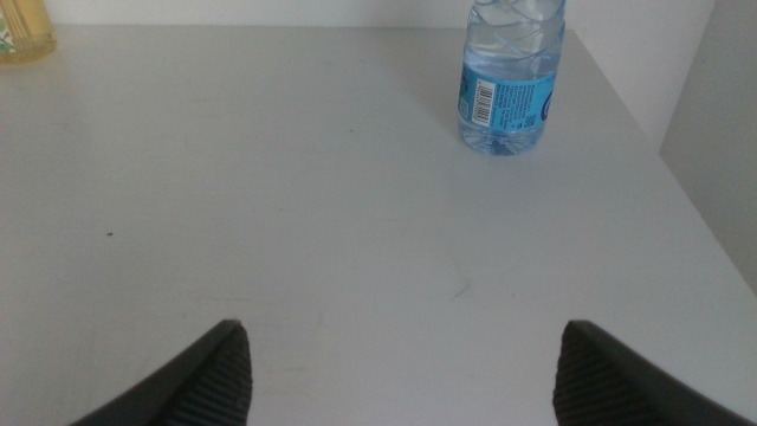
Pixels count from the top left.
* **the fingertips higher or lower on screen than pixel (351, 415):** higher
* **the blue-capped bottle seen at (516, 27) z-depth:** 13.3 inches
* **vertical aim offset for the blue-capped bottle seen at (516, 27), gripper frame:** 2.5 inches up
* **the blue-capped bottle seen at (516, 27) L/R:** right
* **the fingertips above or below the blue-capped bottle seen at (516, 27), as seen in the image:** below
